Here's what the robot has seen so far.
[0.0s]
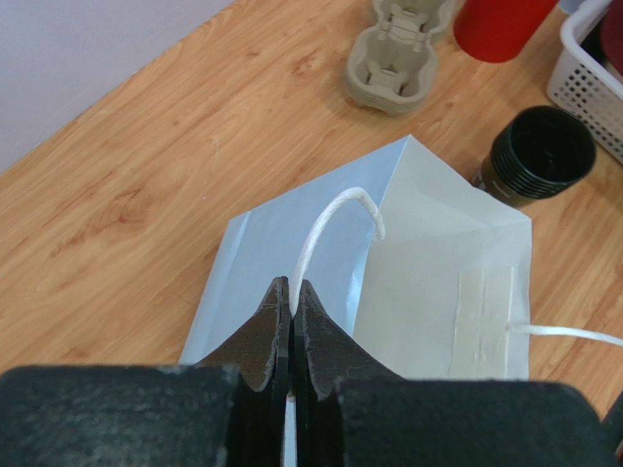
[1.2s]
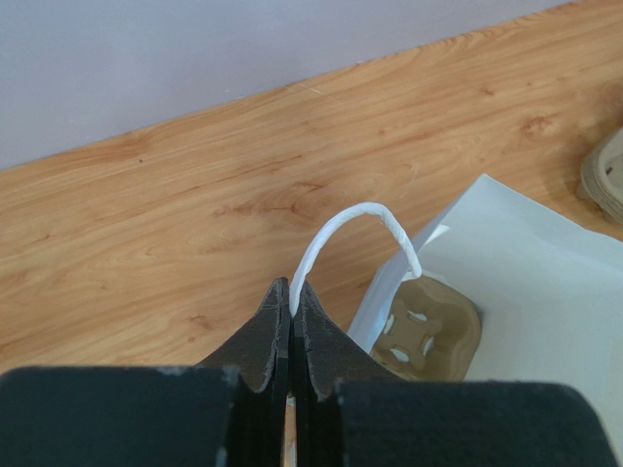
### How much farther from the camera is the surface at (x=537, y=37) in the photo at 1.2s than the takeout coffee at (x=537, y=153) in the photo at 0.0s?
8.1 cm

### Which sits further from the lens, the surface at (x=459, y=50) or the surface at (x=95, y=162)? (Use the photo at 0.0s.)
The surface at (x=459, y=50)

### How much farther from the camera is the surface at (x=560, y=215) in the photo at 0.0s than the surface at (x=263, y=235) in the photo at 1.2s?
7.6 cm

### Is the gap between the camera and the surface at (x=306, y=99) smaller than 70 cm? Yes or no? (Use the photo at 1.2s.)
Yes

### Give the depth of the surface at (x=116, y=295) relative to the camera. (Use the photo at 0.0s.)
Around 46.8 cm

